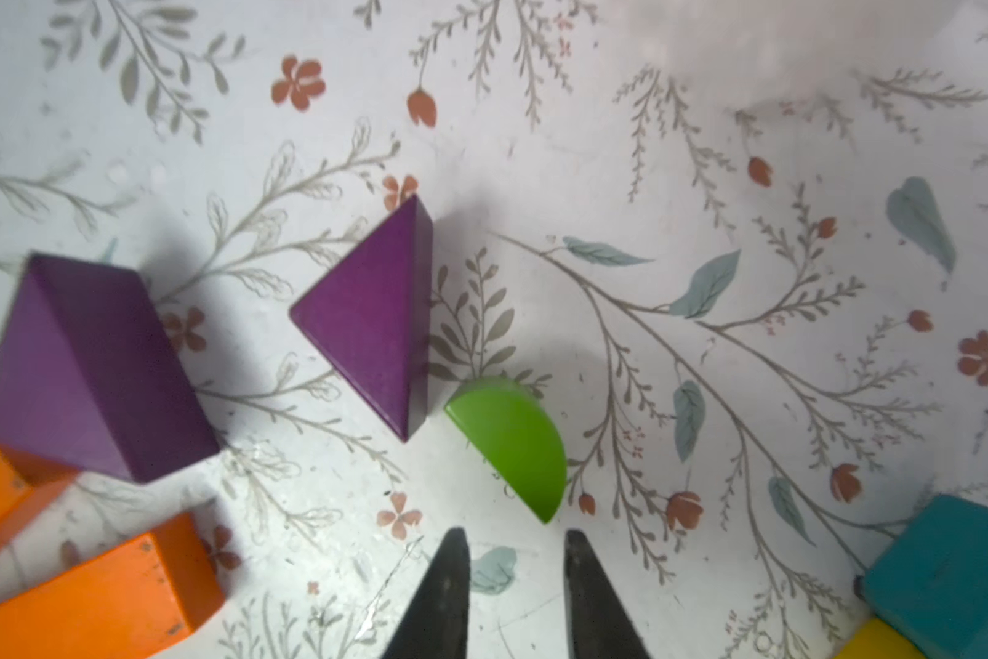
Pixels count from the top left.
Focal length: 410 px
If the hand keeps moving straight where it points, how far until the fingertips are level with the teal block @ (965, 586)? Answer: I'd say 0.9 cm.
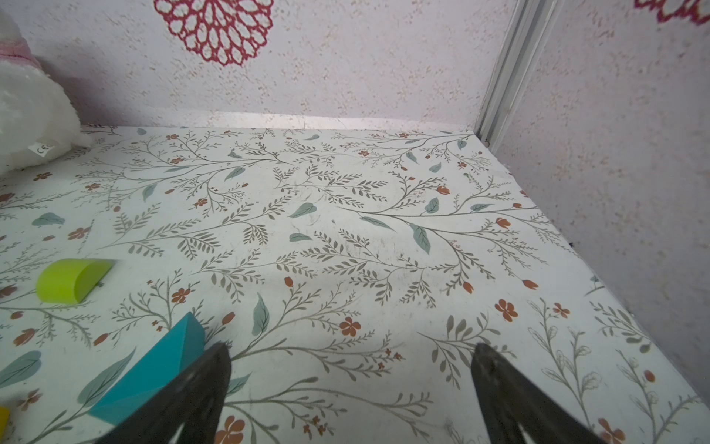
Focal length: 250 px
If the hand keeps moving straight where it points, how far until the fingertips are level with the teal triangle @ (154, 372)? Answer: I'd say 2.3 cm.
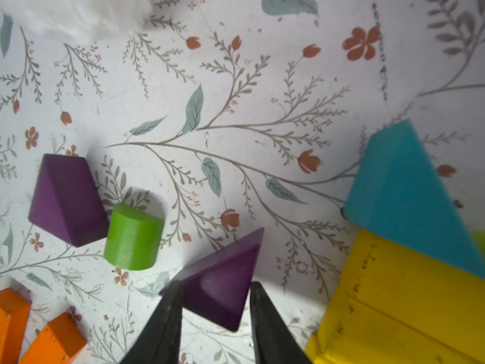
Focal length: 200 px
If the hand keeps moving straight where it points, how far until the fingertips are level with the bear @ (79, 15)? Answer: I'd say 4.7 cm.
